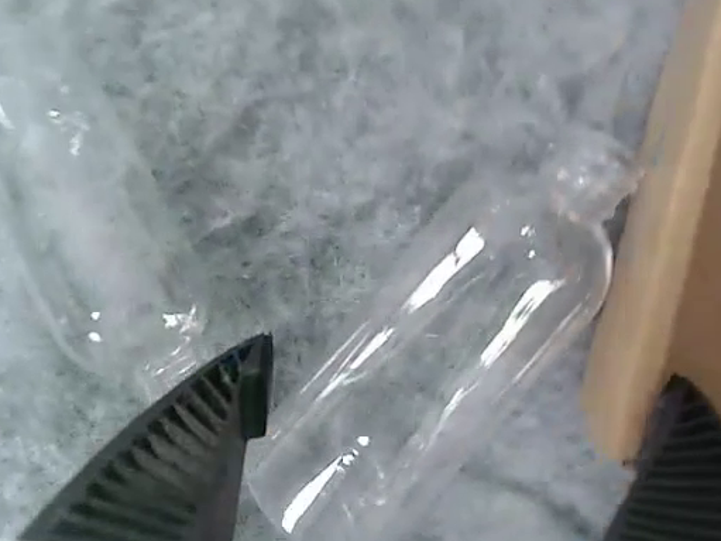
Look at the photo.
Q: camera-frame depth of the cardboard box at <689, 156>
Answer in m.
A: around 0.120 m
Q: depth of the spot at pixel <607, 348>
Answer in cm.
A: around 13.1 cm
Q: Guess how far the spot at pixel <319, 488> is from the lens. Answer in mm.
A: around 175 mm
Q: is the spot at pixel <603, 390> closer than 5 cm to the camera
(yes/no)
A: no
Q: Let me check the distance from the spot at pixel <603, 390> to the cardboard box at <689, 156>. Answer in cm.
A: around 4.7 cm
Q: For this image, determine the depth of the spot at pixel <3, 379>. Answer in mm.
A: around 202 mm
